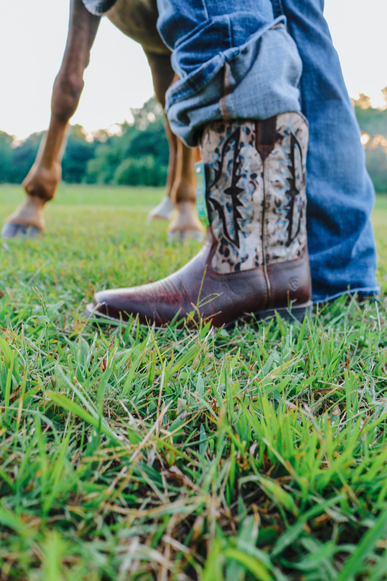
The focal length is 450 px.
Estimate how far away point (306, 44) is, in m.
0.635
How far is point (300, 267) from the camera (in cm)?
60.8
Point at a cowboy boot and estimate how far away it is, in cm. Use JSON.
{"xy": [238, 233], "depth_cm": 58.7}
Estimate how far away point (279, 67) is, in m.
0.539
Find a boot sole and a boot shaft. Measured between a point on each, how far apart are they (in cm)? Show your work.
Boot sole: at (250, 318), depth: about 60.5 cm
Boot shaft: at (256, 190), depth: about 57.5 cm
Gap across the image: about 16.4 cm
Depth gap = 60.5 - 57.5 = 3.0 cm
Straight-line distance = sqrt(gap across the image^2 + depth gap^2) = sqrt(16.4^2 + 3.0^2) = 16.7 cm
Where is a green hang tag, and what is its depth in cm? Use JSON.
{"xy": [201, 193], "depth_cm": 60.9}
